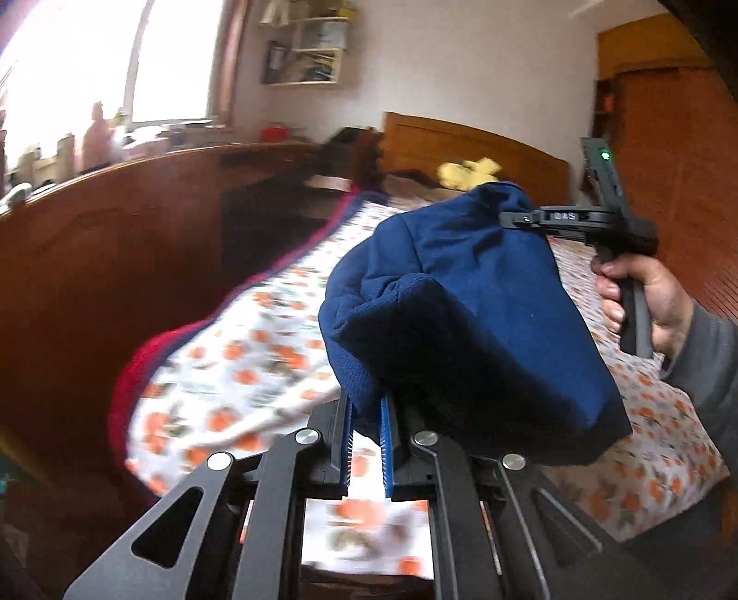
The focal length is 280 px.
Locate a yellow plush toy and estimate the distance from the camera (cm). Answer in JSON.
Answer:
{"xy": [468, 173], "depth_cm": 162.3}

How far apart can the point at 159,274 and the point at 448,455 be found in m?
0.93

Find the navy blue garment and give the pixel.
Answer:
(485,295)

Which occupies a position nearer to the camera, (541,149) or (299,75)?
(299,75)

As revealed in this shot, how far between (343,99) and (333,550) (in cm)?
234.3

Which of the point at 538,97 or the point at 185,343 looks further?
the point at 538,97

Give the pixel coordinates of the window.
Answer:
[152,64]

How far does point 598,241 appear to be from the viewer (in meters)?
0.19

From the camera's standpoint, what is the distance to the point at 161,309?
73.7 cm

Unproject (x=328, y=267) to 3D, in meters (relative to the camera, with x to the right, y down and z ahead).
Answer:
(-0.082, -0.091, 0.587)

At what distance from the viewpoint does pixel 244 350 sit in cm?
30.3

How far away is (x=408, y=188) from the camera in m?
1.55

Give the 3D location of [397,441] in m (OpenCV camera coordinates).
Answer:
(0.009, 0.039, 0.077)

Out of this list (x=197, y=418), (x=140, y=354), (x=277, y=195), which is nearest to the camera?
(x=197, y=418)

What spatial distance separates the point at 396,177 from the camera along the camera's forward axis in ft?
5.31

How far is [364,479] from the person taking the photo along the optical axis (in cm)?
22.2

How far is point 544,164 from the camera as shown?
164.0 centimetres

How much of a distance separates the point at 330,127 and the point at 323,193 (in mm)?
806

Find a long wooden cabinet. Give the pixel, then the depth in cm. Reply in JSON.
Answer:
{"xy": [138, 221], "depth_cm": 55.8}

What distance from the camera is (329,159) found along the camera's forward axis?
5.682ft

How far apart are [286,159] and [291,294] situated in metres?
1.31
